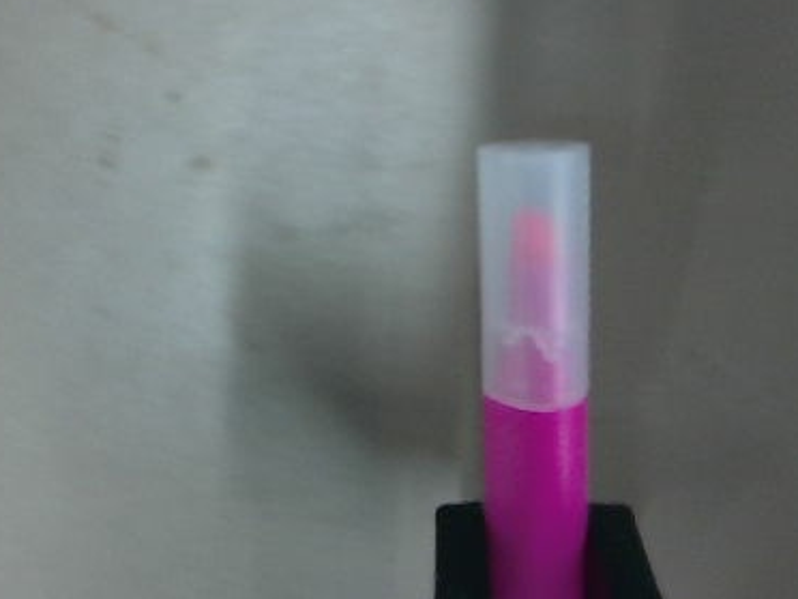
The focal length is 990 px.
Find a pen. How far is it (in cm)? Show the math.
Pixel: (533, 183)
Opposite edges: (485, 431), (586, 431)
Apparent size = 586 - 485 = 101 px
Real size ≈ 1.4 cm
Depth = focal length * real size / apparent size = 990 * 1.4 / 101 = 13.7 cm
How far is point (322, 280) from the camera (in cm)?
16.6
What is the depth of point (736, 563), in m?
0.176
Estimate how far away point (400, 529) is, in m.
0.176
